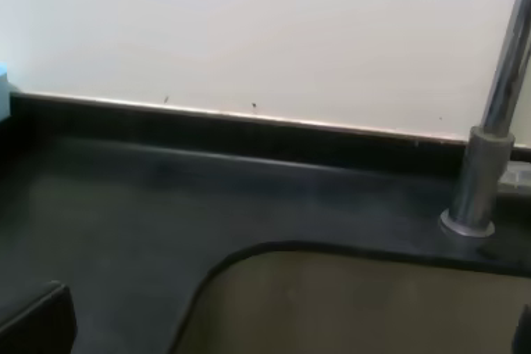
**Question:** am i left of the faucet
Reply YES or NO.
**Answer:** YES

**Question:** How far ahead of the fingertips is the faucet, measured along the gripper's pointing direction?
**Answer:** 27.1cm

